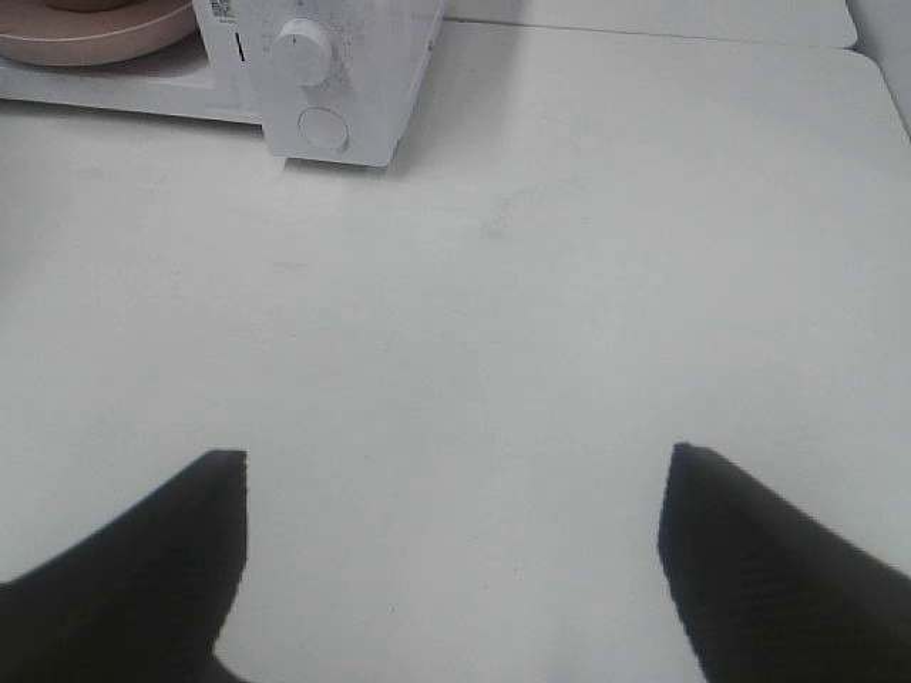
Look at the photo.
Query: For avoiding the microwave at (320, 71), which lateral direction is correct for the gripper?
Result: right
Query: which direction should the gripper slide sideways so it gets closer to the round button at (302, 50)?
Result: left
